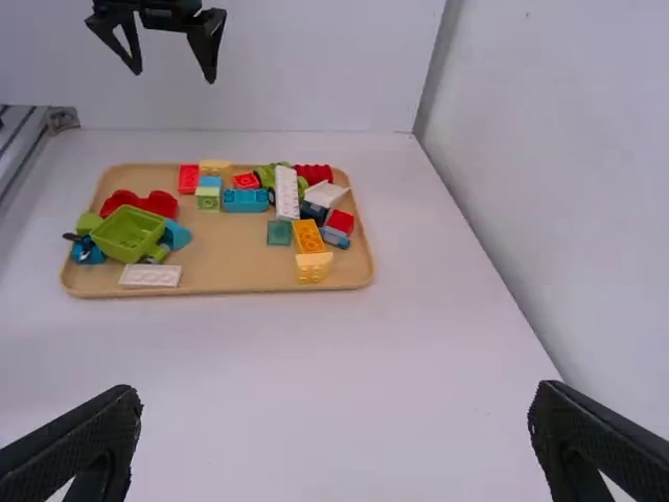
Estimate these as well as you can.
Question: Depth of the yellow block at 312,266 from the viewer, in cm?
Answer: Somewhere near 50.6 cm.

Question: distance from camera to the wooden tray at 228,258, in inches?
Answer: Roughly 21.1 in from the viewpoint.

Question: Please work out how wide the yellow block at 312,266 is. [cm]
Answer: 4.1 cm

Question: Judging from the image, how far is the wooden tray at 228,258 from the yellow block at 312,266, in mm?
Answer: I get 115 mm.

